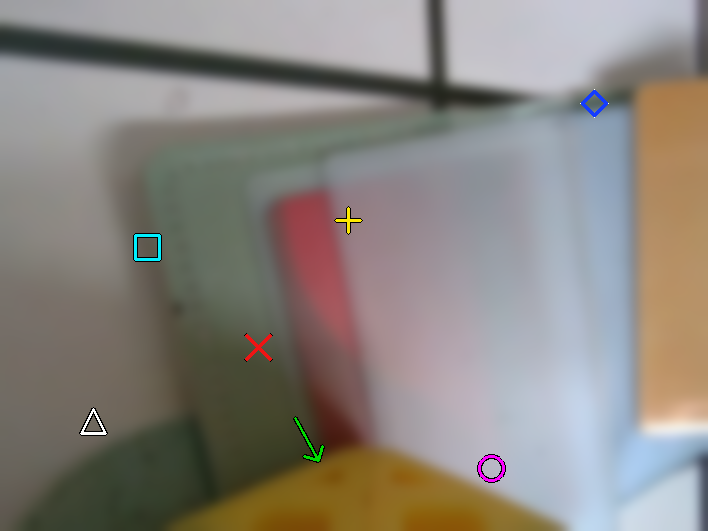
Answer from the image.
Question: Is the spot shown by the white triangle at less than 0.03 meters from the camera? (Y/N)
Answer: N

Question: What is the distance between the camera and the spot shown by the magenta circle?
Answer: 0.104 meters

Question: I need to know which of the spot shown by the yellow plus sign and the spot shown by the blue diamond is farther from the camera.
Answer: the spot shown by the blue diamond

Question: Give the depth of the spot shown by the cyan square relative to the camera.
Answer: 0.080 meters

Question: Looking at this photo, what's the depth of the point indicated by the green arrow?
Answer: 0.085 meters

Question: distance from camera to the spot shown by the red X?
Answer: 0.083 meters

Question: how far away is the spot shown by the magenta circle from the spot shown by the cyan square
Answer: 0.076 meters

